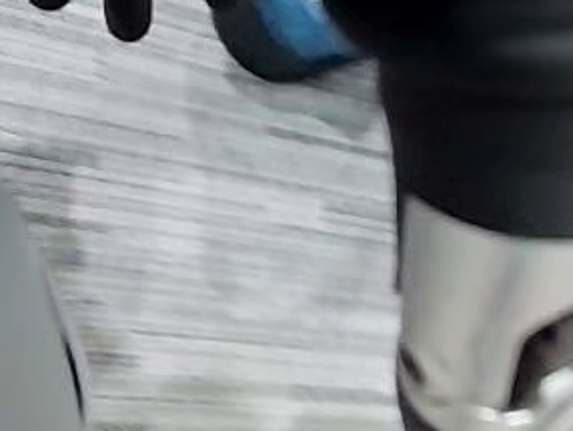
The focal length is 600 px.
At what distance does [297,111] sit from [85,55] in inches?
9.98

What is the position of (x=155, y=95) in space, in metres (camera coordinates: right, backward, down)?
(-0.138, -0.620, -0.127)

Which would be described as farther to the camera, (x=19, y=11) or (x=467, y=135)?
(x=19, y=11)

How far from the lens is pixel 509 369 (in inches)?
3.33

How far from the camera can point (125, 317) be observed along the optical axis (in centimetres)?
60.8

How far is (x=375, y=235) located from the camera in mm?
761

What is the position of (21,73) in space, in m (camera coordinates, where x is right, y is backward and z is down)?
(-0.258, -0.550, -0.138)

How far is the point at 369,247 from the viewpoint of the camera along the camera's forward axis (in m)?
0.756

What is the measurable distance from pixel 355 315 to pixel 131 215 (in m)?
0.293

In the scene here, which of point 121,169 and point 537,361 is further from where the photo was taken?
point 121,169

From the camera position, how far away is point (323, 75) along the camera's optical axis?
725mm

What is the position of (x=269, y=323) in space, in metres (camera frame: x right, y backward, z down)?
(-0.021, -0.690, 0.115)

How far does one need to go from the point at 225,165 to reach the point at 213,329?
174 millimetres

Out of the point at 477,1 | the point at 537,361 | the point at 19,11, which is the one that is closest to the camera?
the point at 477,1

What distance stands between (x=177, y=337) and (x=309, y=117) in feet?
0.949

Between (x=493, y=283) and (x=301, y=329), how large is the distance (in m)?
0.647

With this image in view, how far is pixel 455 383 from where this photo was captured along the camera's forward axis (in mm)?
89

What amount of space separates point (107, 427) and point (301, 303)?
0.799 feet

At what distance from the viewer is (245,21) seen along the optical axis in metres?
0.620

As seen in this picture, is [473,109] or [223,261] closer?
[473,109]

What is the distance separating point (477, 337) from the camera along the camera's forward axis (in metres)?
0.081

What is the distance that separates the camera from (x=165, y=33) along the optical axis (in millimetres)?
624

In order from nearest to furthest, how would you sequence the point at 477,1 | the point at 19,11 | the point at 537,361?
1. the point at 477,1
2. the point at 537,361
3. the point at 19,11
